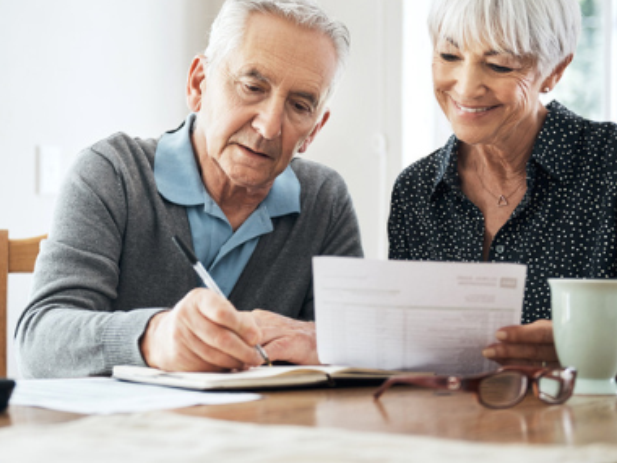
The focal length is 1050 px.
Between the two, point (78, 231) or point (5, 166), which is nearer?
point (78, 231)

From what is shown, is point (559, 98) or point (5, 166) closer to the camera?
point (5, 166)

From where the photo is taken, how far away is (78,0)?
2.86 m

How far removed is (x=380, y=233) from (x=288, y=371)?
2.14 meters

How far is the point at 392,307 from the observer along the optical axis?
107 centimetres

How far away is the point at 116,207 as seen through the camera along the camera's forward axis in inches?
57.5

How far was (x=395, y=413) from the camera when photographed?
0.87 metres

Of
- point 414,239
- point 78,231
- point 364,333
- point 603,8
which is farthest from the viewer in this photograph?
point 603,8

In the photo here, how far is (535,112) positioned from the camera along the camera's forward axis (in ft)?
5.32

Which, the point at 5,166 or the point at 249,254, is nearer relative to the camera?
the point at 249,254

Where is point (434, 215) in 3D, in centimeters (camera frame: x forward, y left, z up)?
(167, -20, 3)

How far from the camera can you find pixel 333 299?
1086 millimetres

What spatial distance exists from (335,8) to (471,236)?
1.80 metres

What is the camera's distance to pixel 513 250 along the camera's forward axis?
155 cm

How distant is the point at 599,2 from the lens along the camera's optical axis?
3.24 metres

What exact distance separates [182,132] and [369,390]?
0.71 m

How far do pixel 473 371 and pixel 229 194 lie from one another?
1.90ft

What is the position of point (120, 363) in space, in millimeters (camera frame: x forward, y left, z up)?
(1149, 208, -146)

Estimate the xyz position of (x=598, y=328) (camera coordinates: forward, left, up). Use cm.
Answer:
(101, -27, -9)

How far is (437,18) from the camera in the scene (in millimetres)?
1605

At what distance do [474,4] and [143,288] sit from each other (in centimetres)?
63

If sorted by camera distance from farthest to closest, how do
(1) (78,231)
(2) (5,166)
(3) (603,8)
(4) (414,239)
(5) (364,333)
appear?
(3) (603,8) > (2) (5,166) > (4) (414,239) > (1) (78,231) > (5) (364,333)

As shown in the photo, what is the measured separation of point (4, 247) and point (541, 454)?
50.4 inches
